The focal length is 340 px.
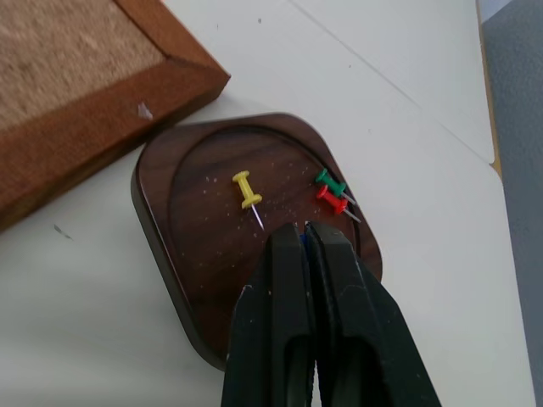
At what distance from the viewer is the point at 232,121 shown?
132 mm

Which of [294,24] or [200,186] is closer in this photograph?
[200,186]

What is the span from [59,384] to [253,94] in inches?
5.18

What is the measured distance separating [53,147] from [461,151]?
0.272m

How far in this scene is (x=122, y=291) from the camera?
0.097m

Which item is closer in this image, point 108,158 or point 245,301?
point 245,301

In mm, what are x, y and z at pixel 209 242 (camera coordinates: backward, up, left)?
(-110, -13, 19)

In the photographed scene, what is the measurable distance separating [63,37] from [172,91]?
3.8 centimetres

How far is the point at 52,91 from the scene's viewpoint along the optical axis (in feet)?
0.329

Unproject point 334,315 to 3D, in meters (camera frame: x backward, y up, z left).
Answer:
(-0.062, -0.021, -0.013)

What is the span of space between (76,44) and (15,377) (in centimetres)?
10.0

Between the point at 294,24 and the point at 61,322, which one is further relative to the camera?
the point at 294,24

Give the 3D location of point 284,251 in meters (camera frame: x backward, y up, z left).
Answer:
(-0.075, -0.011, -0.004)

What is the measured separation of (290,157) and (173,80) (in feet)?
0.186

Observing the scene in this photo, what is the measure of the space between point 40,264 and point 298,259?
0.229 ft

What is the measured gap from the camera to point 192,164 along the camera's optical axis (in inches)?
4.60

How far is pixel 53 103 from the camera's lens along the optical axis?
0.325 feet

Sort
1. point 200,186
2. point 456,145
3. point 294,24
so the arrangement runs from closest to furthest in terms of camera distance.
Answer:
point 200,186, point 294,24, point 456,145

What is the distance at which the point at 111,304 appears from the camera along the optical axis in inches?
3.72

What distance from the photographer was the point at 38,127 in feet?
0.305

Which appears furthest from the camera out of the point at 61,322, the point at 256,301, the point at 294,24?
the point at 294,24

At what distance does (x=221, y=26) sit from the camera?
162 millimetres

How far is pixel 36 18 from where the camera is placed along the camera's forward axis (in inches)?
4.22
